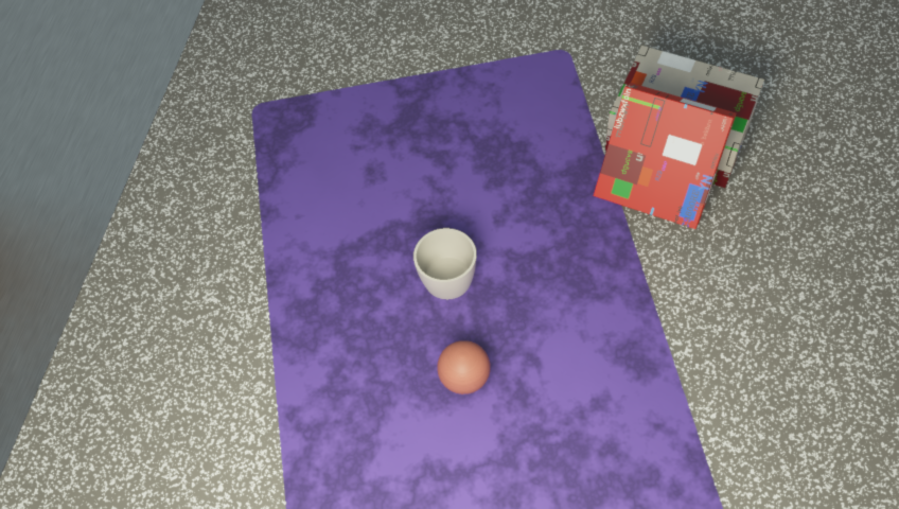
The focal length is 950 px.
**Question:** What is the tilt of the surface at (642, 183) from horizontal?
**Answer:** 51°

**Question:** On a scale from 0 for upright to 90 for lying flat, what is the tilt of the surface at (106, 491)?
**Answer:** 90°

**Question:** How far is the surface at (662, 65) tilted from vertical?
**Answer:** 90°

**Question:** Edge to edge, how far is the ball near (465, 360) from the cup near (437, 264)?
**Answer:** 0.05 m

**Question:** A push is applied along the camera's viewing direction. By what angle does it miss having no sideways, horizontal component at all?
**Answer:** 32°

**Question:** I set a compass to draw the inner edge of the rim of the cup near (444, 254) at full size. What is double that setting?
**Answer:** 0.05 m

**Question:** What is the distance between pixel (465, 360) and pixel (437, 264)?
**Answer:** 0.13 m

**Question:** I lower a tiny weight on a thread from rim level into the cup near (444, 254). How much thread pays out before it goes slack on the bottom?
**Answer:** 0.04 m

